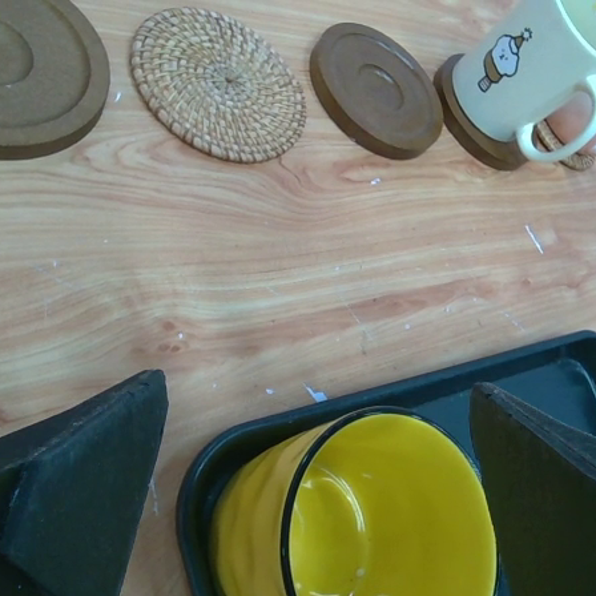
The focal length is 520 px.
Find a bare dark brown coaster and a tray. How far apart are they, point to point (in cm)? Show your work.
Bare dark brown coaster: at (373, 89), depth ≈ 36.8 cm
Tray: at (574, 378), depth ≈ 38.3 cm
Gap across the image ≈ 25.6 cm
Depth gap = 38.3 - 36.8 = 1.5 cm
Distance = √(gap across the image² + depth gap²) = √(25.6² + 1.5²) = 25.6 cm
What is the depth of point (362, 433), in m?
0.201
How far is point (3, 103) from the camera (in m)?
0.233
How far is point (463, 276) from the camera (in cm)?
36.1
